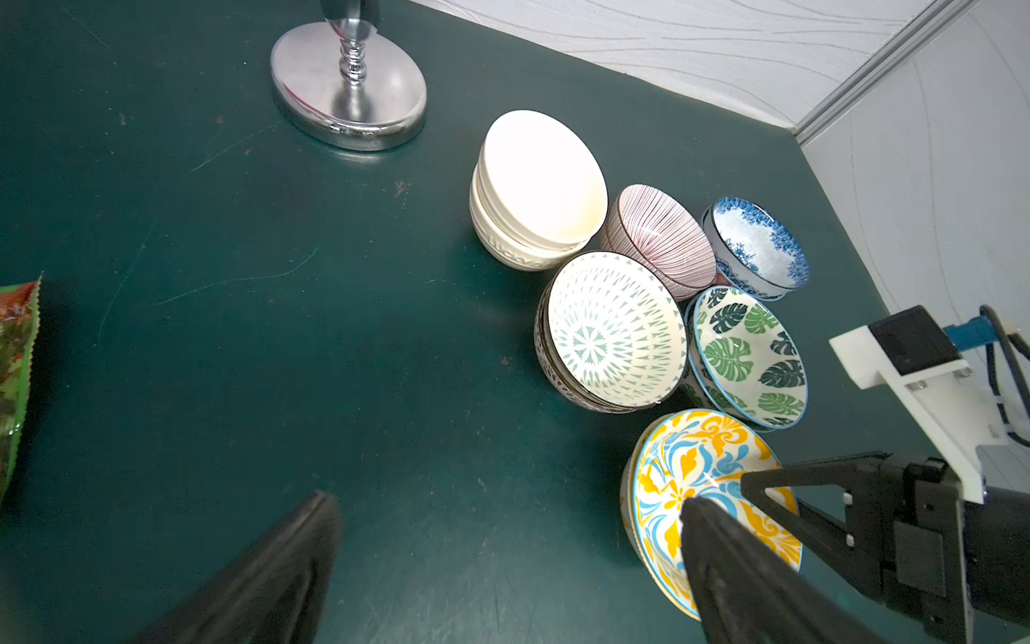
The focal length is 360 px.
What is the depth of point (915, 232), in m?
0.551
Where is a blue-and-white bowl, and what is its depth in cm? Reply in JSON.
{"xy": [759, 256], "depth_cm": 40.5}
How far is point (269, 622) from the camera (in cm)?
7.3
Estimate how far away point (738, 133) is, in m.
0.605
